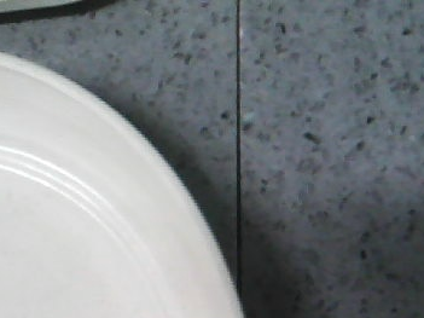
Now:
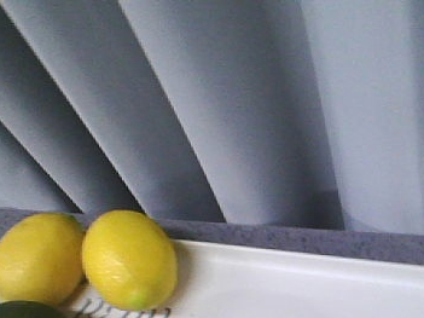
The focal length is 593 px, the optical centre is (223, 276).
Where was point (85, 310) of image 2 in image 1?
out of view
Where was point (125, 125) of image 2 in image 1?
out of view
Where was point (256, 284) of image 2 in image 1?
out of view
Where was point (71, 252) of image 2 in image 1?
out of view
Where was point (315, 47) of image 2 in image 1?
out of view
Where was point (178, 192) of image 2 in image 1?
out of view
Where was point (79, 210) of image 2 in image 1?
out of view
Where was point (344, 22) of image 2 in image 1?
out of view
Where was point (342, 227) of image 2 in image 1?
out of view
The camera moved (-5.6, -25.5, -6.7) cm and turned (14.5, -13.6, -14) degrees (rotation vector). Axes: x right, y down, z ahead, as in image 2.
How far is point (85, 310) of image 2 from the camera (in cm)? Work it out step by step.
In image 1: out of view, so can't triangulate
Depth by eye ≈ 46.6 cm
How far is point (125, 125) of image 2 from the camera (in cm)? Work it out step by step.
In image 1: out of view, so can't triangulate
Depth by eye ≈ 45.0 cm
